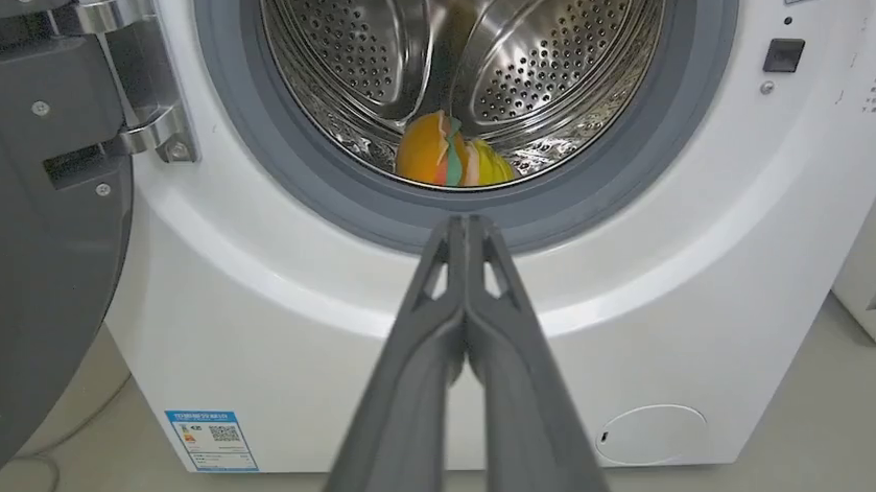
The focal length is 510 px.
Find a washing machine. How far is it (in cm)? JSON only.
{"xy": [149, 27], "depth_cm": 31.5}
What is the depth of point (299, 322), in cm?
43.2
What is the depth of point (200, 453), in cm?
53.9
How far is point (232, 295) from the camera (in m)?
0.415
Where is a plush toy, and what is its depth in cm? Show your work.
Pixel: (442, 158)
Edge pixels: (402, 142), (503, 158)
Span in the image = √((503 - 402)² + (158 - 142)²) = 102 px
Physical span ≈ 11.6 cm
Depth = focal length · physical span / span in the image = 510 · 11.6 / 102 = 58.0 cm
